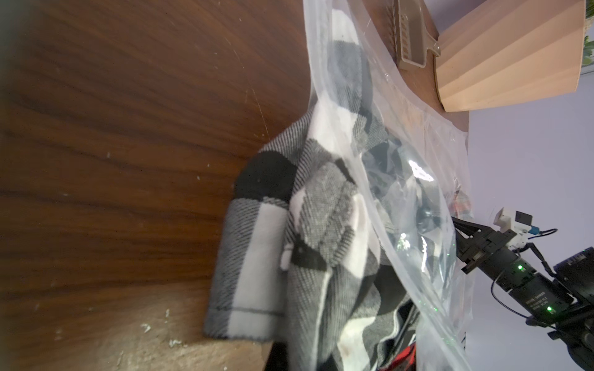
Prompt: Given the shirt at (289, 240) and point (532, 165), return the one closer to the camera.
Response: The shirt at (289, 240).

Prompt: From where this photo was taken, how far away is the bare table at (128, 128)?
Response: 0.108 m.

Prompt: Camera-to-point (522, 54) range?
Response: 0.315 m.

Prompt: Which is further off, point (506, 355) or point (80, 345)?
Response: Point (506, 355).

